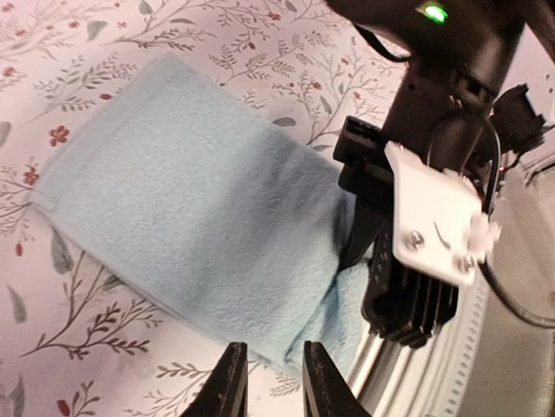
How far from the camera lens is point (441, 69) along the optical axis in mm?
122

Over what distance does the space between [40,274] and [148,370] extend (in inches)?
3.47

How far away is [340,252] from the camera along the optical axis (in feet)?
0.757

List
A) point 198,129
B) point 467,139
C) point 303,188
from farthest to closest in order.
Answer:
point 303,188 → point 198,129 → point 467,139

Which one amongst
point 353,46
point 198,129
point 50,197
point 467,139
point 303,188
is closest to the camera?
point 467,139

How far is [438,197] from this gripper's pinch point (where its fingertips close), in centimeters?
9.0

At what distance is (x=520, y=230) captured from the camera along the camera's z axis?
0.427 metres

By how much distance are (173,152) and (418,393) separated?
299 mm

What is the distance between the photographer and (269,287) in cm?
19.8

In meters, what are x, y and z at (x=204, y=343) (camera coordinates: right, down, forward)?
(-0.044, 0.087, 0.167)

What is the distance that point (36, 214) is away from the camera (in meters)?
0.147

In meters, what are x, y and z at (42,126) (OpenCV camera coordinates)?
(-0.168, -0.057, 0.164)

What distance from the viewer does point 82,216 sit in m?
0.161

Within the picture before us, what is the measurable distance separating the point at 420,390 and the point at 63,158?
0.354 m

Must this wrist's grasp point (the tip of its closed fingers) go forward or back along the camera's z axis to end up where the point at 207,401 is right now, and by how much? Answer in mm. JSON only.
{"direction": "back", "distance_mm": 35}

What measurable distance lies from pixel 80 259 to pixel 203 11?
0.890ft

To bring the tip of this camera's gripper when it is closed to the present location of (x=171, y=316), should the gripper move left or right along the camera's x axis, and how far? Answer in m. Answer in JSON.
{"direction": "left", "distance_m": 0.064}

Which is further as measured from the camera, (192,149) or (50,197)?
(192,149)

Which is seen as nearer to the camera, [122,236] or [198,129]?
[122,236]

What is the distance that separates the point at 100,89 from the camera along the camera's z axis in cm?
19.2

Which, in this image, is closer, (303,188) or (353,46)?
(303,188)

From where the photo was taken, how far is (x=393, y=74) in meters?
0.383

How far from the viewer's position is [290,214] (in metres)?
0.225

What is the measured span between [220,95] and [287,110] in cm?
6.3

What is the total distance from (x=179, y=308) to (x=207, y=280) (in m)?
0.026

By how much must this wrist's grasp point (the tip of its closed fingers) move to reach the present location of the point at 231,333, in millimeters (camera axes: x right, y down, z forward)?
(-28, 31, 83)

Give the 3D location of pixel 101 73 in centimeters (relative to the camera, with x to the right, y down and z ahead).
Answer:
(-14.1, -10.7, 19.7)
